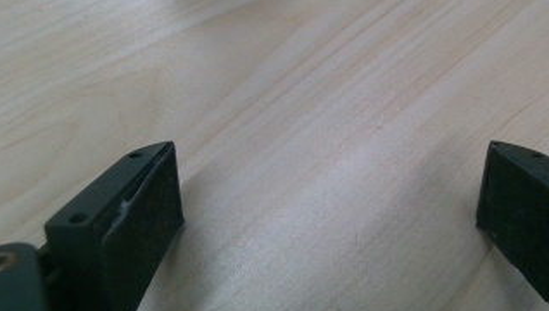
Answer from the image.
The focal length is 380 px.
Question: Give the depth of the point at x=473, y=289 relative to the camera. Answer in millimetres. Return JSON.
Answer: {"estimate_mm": 94}

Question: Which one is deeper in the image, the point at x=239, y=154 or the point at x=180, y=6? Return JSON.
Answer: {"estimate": "point at x=180, y=6"}

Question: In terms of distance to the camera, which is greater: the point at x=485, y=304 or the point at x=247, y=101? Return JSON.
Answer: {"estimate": "point at x=247, y=101"}

